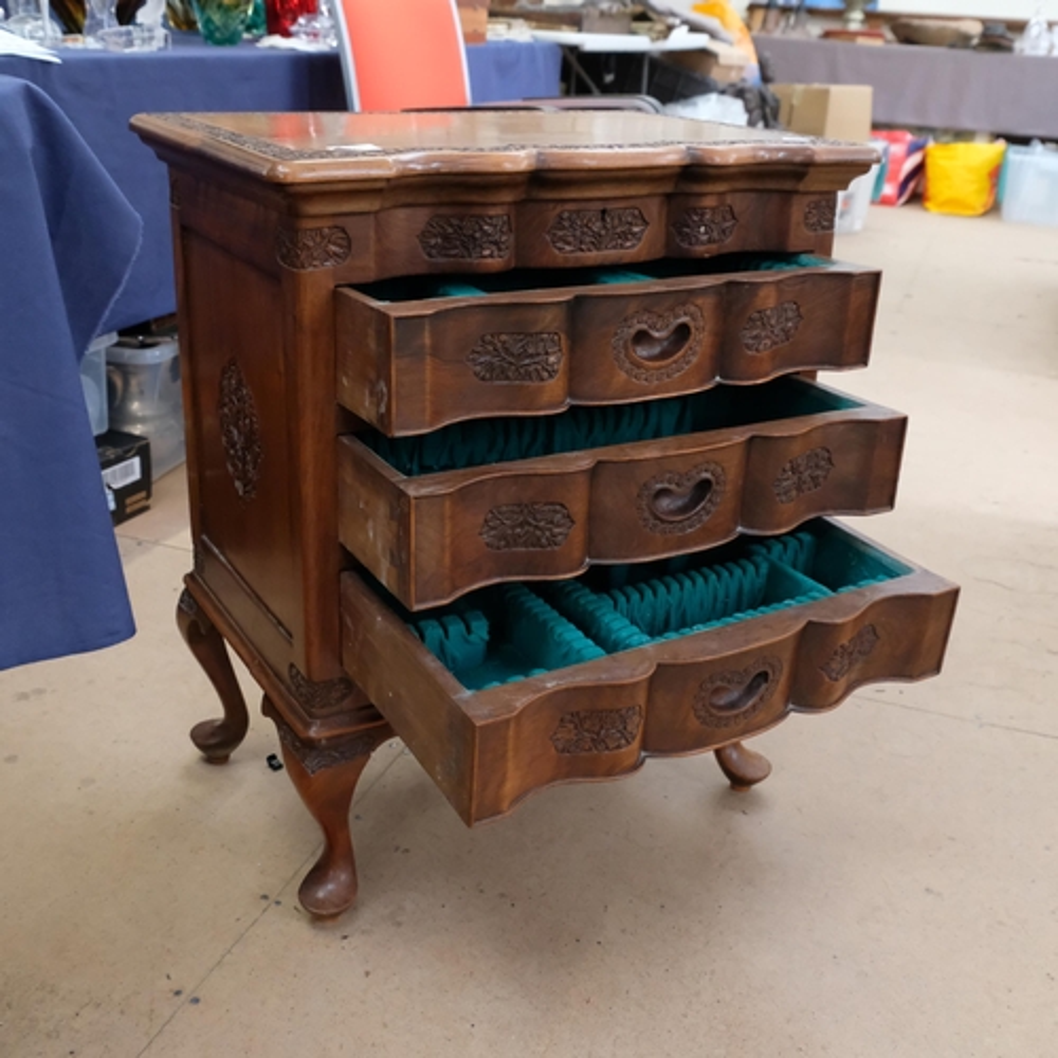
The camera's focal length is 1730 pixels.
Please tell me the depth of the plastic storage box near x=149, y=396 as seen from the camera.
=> 98.9 inches.
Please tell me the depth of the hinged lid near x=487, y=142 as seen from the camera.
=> 53.9 inches.
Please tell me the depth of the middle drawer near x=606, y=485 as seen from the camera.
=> 53.4 inches.
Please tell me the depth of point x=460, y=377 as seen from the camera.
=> 50.3 inches.
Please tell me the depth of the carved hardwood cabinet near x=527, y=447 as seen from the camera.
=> 59.0 inches.
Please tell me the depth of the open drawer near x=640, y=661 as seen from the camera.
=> 52.3 inches.
